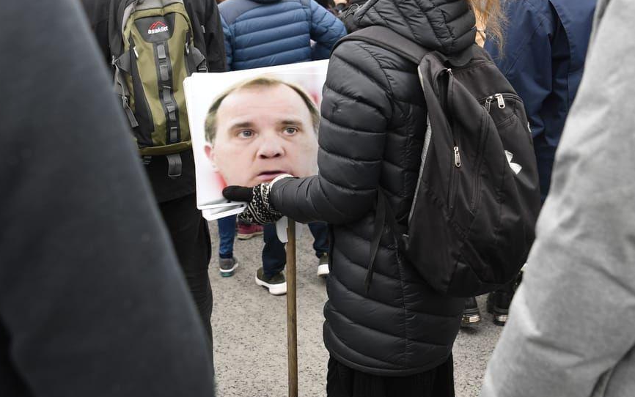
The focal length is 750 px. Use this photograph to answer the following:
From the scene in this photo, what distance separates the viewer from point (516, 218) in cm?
206

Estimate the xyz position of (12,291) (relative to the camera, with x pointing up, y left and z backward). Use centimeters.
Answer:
(-10, 32, -77)

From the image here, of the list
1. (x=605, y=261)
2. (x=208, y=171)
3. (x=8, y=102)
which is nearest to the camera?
(x=8, y=102)

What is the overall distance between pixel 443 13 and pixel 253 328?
260 centimetres

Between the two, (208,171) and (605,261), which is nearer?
(605,261)

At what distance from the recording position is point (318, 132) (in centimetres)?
237

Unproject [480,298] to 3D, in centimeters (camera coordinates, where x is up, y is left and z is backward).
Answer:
(-61, -100, -469)

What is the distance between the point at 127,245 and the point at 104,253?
0.03 m

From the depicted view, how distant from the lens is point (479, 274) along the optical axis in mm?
2065

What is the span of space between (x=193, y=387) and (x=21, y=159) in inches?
12.9

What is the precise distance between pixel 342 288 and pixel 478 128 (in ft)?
2.10

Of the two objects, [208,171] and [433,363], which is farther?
[208,171]

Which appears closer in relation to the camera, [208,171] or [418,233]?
[418,233]

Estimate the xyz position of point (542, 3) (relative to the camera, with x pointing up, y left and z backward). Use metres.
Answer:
(0.77, -0.89, -2.95)

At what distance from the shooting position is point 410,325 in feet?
7.19

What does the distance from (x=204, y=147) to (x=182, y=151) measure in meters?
0.41

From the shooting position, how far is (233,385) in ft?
12.0

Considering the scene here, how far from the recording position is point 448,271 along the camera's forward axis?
204cm

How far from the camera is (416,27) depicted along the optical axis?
82.2 inches

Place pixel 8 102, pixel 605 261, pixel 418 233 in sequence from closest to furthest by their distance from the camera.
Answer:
pixel 8 102, pixel 605 261, pixel 418 233

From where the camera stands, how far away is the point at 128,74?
288 centimetres

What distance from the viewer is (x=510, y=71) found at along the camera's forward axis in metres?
3.04

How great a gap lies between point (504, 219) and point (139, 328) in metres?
1.42
